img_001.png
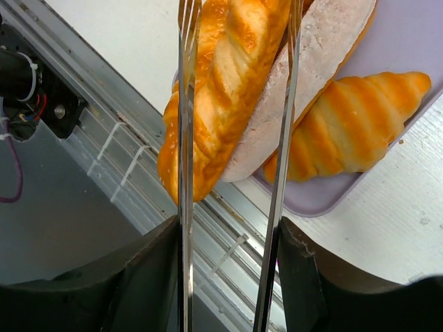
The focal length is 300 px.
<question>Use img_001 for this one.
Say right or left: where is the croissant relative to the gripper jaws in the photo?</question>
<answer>right</answer>
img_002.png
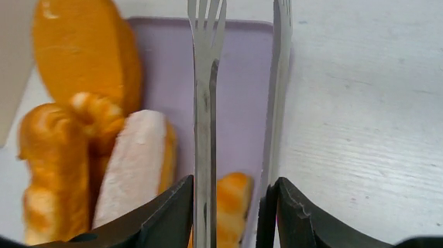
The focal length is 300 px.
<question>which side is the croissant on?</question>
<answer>left</answer>
